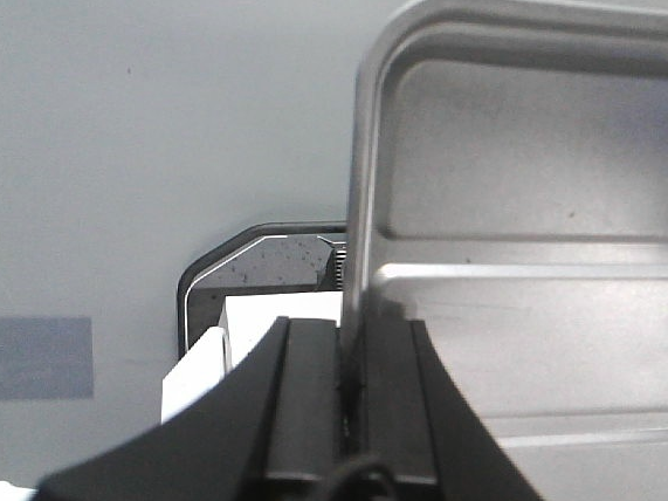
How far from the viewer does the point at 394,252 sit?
5.77 inches

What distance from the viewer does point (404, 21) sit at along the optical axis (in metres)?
0.122

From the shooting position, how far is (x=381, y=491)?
0.079 metres

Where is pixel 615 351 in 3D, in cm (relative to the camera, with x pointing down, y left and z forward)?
(2.8, -7.9, 16.3)

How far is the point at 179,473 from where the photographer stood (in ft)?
0.227

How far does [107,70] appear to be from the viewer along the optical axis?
3.163 ft

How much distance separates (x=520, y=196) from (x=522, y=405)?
68mm

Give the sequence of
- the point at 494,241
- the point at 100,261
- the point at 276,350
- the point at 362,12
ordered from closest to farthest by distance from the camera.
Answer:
the point at 276,350, the point at 494,241, the point at 100,261, the point at 362,12

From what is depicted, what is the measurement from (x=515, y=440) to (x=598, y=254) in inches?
2.57

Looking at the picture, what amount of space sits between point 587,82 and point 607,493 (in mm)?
132

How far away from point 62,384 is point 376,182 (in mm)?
982

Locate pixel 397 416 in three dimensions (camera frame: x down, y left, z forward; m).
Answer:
(0.025, -0.010, 0.090)

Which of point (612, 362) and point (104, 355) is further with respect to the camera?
point (104, 355)

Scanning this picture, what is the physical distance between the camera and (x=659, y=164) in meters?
0.153

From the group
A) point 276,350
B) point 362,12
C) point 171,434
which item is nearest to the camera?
point 171,434

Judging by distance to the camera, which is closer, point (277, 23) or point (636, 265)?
point (636, 265)

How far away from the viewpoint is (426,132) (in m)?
0.133

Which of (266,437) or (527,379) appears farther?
(527,379)

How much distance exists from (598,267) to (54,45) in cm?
105.0

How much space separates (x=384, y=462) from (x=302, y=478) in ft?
0.039

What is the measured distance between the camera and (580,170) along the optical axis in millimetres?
142

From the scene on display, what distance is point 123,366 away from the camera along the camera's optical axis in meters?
0.983

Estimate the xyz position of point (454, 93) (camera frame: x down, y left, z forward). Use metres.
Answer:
(-0.036, -0.027, 0.130)
